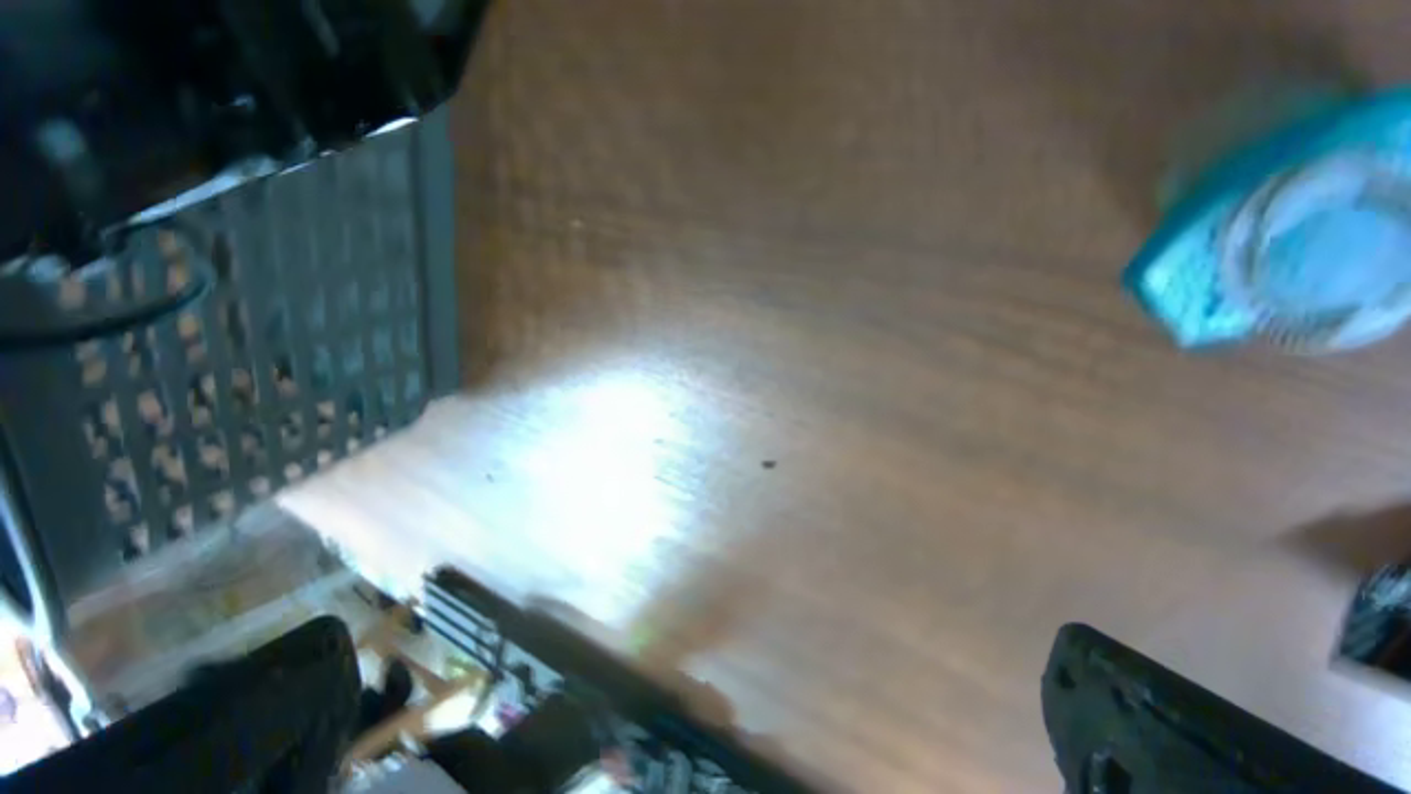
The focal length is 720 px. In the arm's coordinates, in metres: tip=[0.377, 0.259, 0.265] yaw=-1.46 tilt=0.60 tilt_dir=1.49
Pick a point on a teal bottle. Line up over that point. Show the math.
Teal bottle: pixel (1282, 232)
Going straight down, the gripper lands at: (1051, 314)
Offset right in the picture: about 0.058 m
Offset up in the picture: about 0.052 m
Picture right, in the arm's axes = (cos(yaw), sin(yaw)) = (cos(-1.46), sin(-1.46)) = (0.111, -0.994)
Picture up, in the arm's axes = (-sin(yaw), cos(yaw)) = (0.994, 0.111)
Move = offset right * picture right + offset up * picture up = 0.058 * (0.111, -0.994) + 0.052 * (0.994, 0.111) = (0.058, -0.052) m
Goal = tip + move = (0.377, 0.259) + (0.058, -0.052) = (0.435, 0.207) m
Length of the move = sqrt(0.058^2 + (-0.052)^2) = 0.078 m
Lined up already (within 0.02 m)? 0.078 >= 0.02, so no
